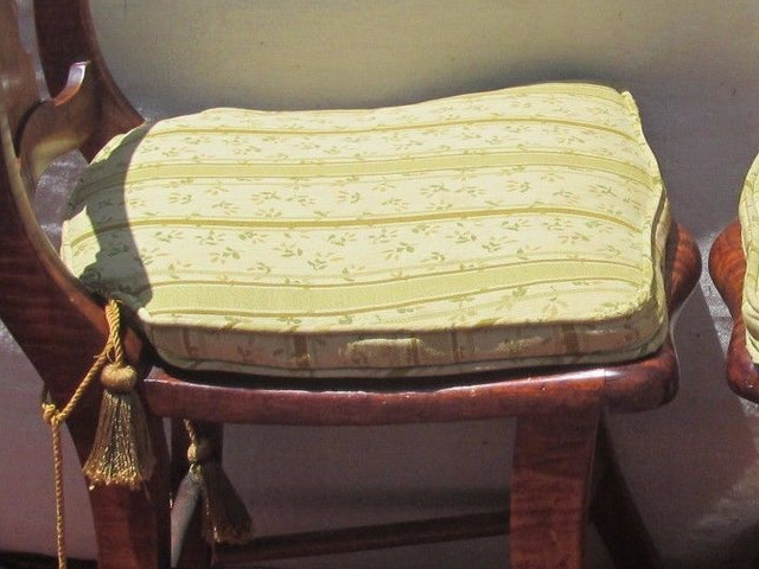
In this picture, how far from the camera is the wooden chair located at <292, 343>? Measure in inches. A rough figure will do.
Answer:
64
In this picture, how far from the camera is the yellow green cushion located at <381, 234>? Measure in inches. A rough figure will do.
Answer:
67
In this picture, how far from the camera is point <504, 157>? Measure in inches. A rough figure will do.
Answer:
70
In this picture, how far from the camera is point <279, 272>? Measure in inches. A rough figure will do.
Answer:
65
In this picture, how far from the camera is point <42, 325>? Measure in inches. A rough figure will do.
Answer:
65
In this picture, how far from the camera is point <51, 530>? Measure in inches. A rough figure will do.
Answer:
89
